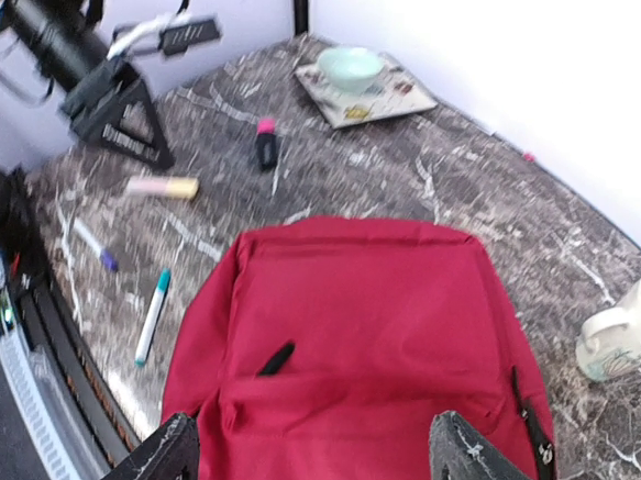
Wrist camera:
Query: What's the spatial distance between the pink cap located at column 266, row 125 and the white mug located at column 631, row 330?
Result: approx. 57.0 cm
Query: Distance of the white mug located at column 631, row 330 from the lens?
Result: approx. 28.3 cm
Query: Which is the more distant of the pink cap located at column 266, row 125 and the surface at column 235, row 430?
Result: the pink cap located at column 266, row 125
